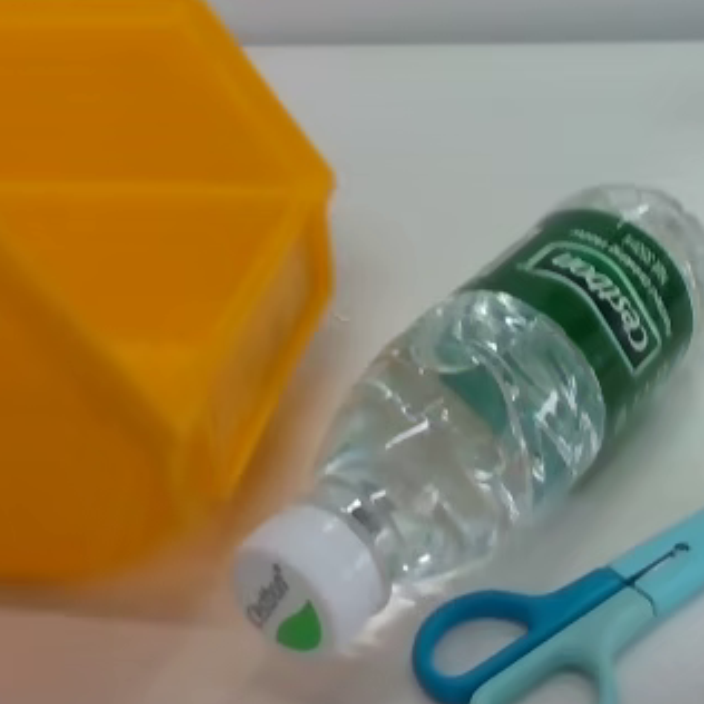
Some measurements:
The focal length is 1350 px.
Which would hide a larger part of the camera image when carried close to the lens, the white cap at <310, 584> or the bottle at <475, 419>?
The bottle.
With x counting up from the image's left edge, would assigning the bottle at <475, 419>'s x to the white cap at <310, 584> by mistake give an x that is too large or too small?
Too large.
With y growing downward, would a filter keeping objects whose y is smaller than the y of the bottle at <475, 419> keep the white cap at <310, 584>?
No.
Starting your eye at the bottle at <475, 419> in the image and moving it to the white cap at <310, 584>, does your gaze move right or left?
Left.
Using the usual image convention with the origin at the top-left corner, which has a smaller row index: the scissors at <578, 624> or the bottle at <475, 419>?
The bottle.
